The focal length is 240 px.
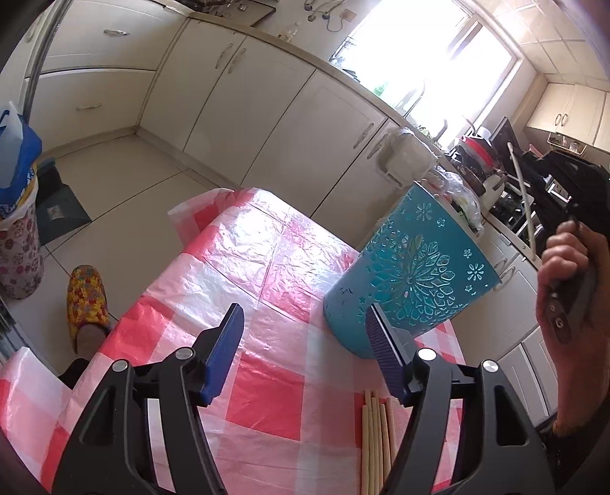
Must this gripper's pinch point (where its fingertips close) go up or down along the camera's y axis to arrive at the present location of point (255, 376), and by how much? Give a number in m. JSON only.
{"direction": "down", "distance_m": 0.056}

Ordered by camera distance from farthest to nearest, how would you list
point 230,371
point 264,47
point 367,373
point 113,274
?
point 264,47, point 113,274, point 367,373, point 230,371

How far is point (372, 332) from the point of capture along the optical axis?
0.102 m

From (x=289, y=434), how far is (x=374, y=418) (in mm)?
91

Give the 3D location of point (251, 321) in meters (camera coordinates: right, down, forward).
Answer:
(-0.042, 0.060, 0.180)

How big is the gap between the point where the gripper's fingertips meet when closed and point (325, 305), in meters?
0.124

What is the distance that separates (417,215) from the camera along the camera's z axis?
6.74 inches

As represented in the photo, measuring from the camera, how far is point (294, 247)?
0.301 meters

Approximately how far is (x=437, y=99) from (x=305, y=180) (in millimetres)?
1227

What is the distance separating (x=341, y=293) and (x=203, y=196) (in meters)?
0.295

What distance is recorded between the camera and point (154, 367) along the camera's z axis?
2.64 inches

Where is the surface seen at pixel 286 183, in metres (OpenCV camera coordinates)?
(-0.079, -0.298, 1.070)

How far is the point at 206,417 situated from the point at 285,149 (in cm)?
103.4

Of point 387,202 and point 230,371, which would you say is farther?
point 387,202

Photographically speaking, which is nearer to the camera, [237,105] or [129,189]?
[129,189]

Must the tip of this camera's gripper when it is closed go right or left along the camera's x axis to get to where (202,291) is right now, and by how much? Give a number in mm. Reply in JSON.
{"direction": "left", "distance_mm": 79}

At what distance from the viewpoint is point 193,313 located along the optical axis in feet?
0.498

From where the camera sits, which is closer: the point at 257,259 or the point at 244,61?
the point at 257,259

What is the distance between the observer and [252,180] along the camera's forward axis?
1085 mm

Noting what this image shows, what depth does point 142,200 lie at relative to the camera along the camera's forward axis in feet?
2.444

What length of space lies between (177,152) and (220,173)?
0.284 metres

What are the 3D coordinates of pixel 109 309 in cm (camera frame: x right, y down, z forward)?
(-49.1, 15.8, 43.1)

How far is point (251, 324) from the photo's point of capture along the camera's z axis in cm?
17.9

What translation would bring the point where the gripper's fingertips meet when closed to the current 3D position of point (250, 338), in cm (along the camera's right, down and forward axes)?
(-4.0, 3.5, 3.7)

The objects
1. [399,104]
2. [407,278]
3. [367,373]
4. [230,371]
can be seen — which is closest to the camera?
[230,371]

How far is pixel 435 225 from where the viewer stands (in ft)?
0.513

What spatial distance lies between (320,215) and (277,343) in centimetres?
98.1
